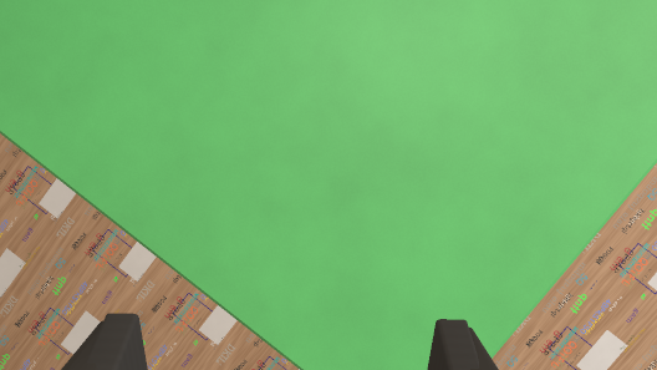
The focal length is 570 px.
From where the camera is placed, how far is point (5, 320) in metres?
1.103

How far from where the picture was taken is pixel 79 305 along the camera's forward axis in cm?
108.9

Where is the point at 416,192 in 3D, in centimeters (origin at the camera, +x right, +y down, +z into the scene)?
(4.3, 0.4, 27.7)

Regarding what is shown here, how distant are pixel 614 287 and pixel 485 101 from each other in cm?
87.7

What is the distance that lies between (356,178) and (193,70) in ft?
0.315

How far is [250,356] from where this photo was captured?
1.066 meters

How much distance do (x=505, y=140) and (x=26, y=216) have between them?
1049 millimetres

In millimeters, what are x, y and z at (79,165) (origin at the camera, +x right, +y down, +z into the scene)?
(-126, -10, 291)

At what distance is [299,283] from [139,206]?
0.089 meters

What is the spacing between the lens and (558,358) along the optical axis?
3.343ft

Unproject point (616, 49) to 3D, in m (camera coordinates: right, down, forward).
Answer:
(0.134, -0.063, 0.266)

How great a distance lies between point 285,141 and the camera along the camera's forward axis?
281 mm

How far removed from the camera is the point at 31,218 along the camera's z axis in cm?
108.8

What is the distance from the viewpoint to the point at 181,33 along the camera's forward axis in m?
0.283

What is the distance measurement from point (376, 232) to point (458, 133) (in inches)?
2.43

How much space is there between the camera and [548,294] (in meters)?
1.015

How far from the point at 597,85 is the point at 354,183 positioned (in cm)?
12.3

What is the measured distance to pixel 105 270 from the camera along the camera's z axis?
3.547 feet
